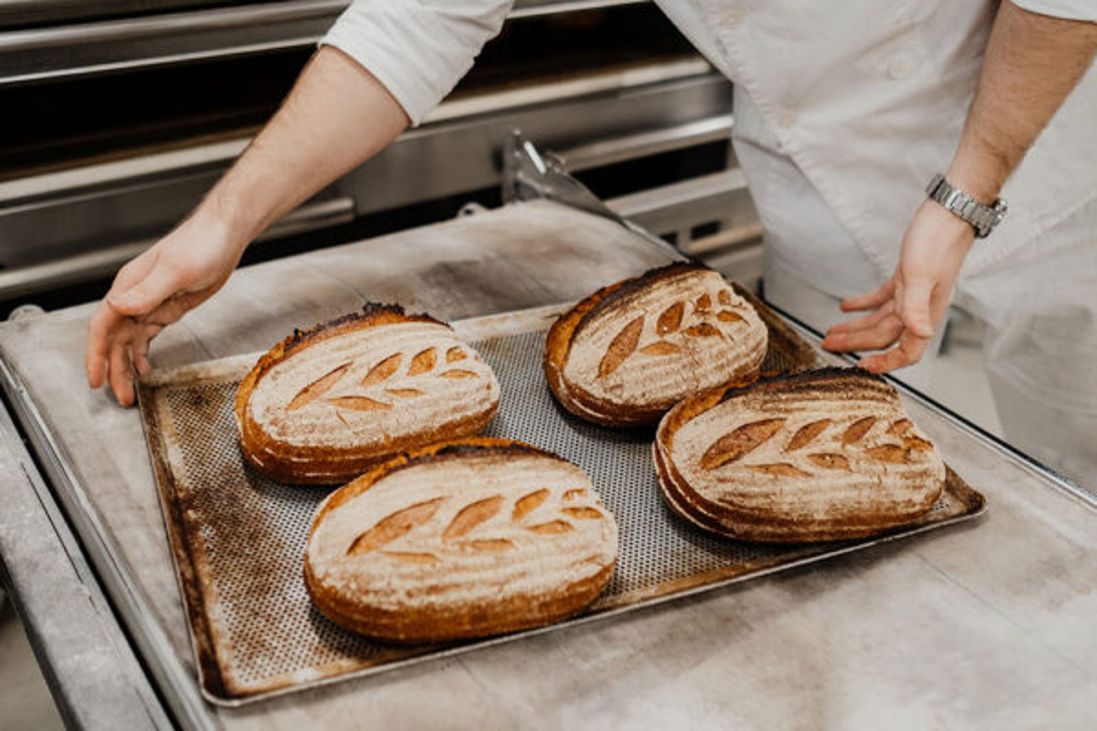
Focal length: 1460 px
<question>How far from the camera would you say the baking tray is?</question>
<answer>roughly 1.072 m</answer>
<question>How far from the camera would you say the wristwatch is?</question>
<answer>roughly 1.192 m</answer>
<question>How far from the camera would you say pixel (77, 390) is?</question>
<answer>roughly 1.206 m</answer>
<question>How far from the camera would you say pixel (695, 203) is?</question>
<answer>roughly 1.708 m</answer>
